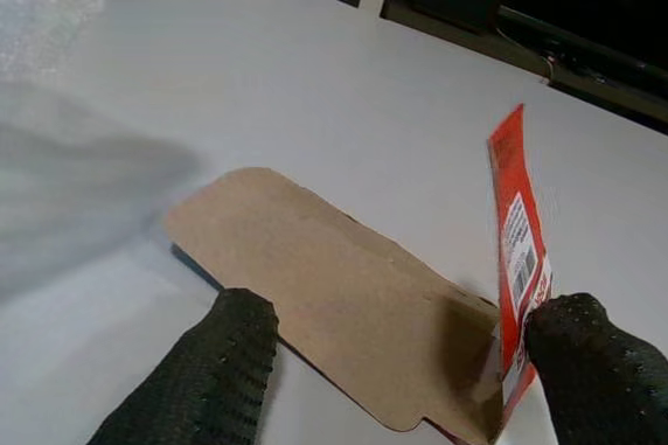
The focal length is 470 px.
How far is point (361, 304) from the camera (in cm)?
13.2
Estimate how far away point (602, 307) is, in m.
0.093
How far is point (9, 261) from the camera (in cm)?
10.9
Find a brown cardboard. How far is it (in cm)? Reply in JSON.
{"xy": [395, 333], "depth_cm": 12.8}
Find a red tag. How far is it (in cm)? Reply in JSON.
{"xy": [526, 275], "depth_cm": 10.8}
